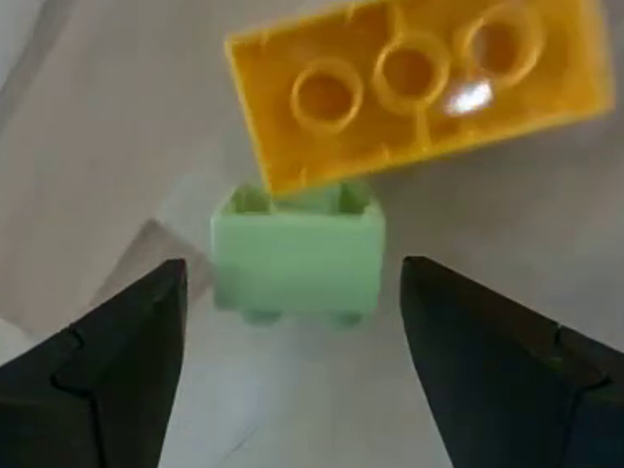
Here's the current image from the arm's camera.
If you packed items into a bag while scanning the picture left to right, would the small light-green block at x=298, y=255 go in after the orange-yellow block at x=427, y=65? no
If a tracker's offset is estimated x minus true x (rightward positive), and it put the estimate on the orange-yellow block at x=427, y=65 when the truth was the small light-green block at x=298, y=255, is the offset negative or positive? positive
